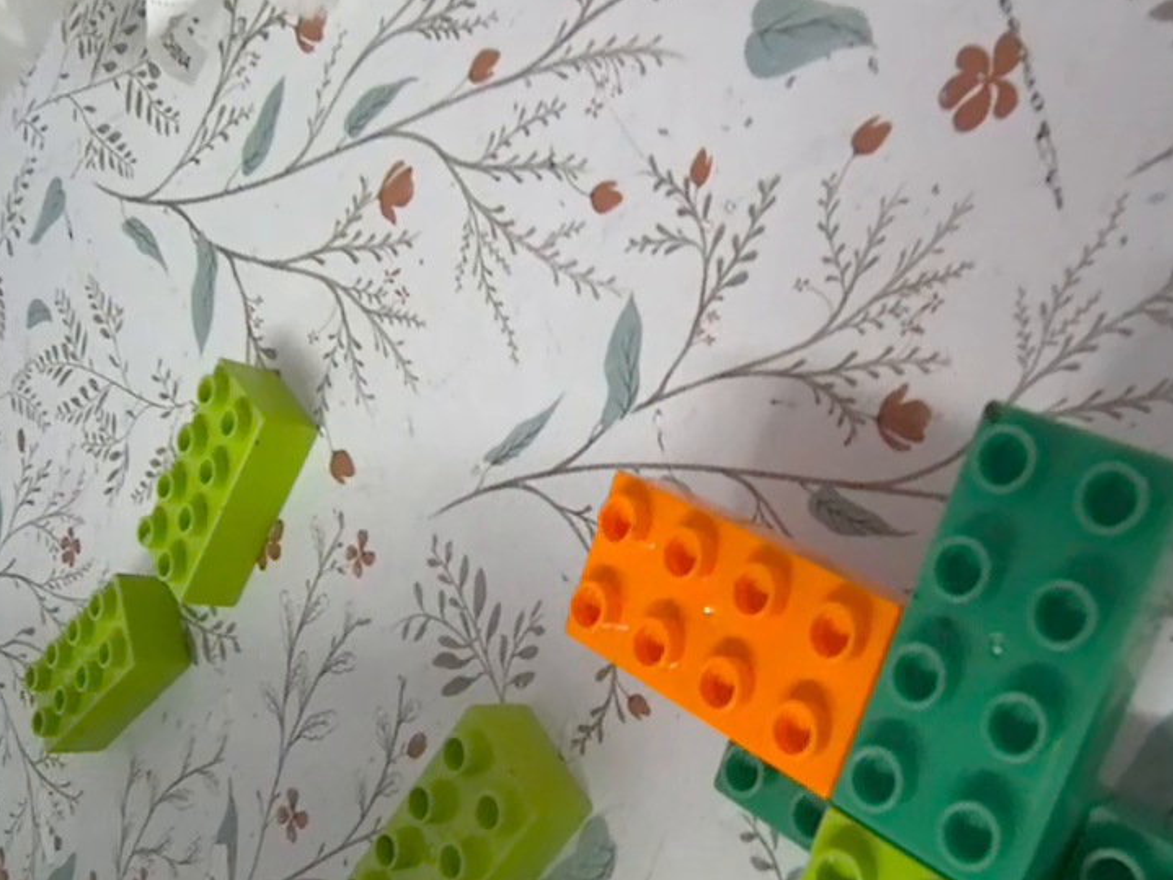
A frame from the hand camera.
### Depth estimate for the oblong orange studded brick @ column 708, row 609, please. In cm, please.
I'd say 19.3 cm.

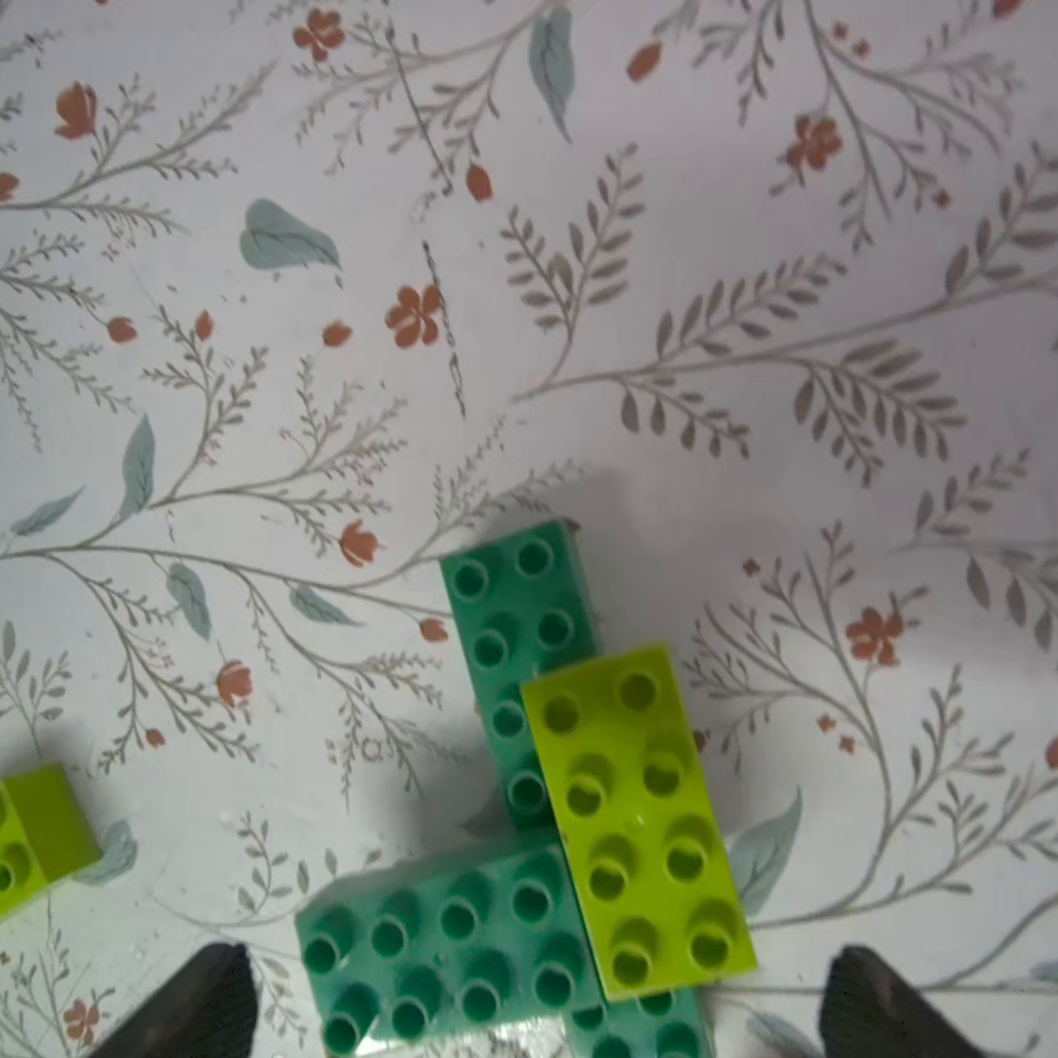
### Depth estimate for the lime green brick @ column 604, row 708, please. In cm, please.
I'd say 14.1 cm.

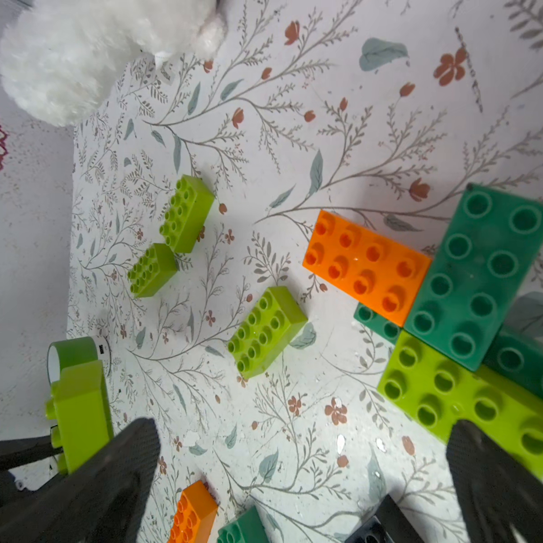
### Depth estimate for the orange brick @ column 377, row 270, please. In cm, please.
I'd say 14.4 cm.

